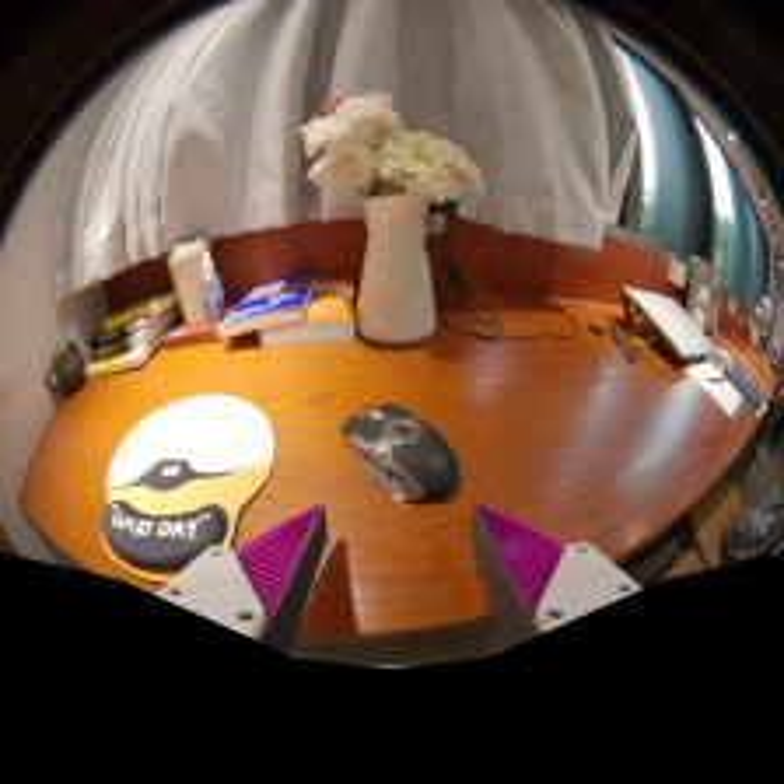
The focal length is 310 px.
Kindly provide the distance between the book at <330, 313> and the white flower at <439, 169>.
Approx. 27.1 cm.
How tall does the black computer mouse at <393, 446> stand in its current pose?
Approx. 3.5 cm.
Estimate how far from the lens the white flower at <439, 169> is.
Approx. 27.5 cm.
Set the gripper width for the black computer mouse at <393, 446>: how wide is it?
Approx. 6.3 cm.
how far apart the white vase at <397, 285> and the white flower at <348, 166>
Approx. 18.3 cm.
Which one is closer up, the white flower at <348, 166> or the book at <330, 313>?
The white flower.
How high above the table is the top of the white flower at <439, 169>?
Approx. 30.1 cm.
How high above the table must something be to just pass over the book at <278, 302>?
Approx. 6.4 cm.
